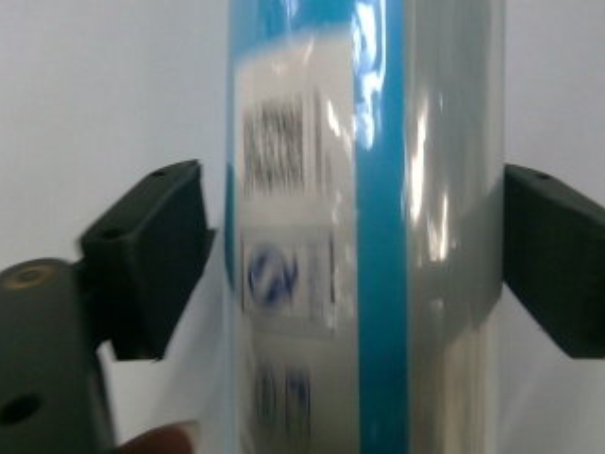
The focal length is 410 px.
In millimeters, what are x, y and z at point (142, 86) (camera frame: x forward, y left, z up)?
(135, 51, 45)

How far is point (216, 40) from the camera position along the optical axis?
13.4 centimetres

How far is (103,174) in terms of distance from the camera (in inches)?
5.28

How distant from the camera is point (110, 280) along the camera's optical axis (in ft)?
0.246

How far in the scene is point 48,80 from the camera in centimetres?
13.5

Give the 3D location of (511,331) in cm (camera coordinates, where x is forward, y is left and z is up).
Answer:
(13.1, -6.9, -3.4)

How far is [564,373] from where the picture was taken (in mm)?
130

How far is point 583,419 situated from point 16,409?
15.5cm

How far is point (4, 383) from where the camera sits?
0.053 m

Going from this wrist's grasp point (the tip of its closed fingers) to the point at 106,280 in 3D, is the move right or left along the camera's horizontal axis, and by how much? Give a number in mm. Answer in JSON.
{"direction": "left", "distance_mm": 45}

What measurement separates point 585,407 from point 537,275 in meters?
0.076

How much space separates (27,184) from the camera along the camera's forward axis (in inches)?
5.30

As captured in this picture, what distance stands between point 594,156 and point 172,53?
138 millimetres

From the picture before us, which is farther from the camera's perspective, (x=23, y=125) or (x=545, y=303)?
(x=23, y=125)

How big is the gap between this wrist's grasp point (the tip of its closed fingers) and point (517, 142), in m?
0.064

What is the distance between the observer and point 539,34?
12.5cm

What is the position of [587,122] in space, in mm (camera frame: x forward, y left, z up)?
(124, -90, 33)

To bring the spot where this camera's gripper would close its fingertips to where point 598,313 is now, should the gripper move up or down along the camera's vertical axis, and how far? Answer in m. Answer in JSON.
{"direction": "down", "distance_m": 0.021}

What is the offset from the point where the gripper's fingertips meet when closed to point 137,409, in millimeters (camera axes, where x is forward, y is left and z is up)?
(22, 62, -61)

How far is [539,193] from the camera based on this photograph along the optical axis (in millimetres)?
84

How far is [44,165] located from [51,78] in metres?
0.028

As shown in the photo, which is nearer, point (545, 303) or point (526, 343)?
point (545, 303)

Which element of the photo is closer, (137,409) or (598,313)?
(598,313)

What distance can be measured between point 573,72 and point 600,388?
0.103 meters

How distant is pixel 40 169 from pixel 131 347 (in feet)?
0.277
